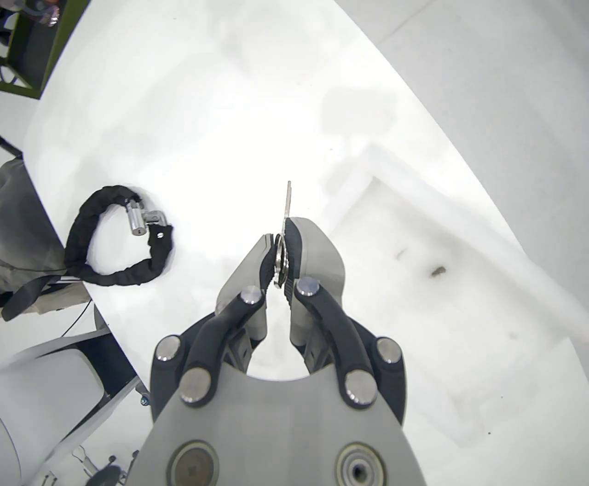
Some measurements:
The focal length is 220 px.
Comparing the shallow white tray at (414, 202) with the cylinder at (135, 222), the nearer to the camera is the shallow white tray.
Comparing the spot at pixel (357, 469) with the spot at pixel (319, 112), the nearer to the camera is the spot at pixel (357, 469).
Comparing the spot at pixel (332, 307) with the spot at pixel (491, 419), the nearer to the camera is the spot at pixel (332, 307).
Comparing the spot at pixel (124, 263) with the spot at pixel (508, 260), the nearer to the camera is the spot at pixel (508, 260).
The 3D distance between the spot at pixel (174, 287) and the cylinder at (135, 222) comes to 4.4 inches.
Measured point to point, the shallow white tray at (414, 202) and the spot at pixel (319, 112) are 5.2 inches apart.
